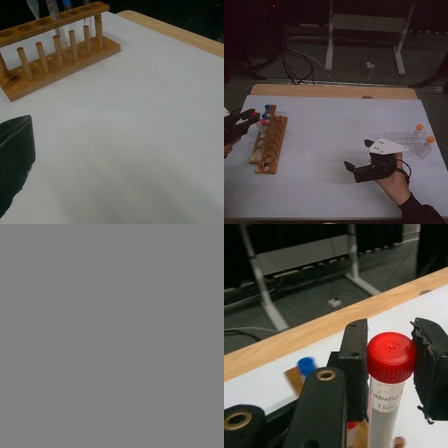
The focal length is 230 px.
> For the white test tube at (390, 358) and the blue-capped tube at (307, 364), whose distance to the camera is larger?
blue-capped tube
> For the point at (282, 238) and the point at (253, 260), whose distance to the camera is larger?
point at (282, 238)
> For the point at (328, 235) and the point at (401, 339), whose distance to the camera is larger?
point at (328, 235)
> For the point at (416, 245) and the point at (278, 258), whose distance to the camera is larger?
point at (416, 245)
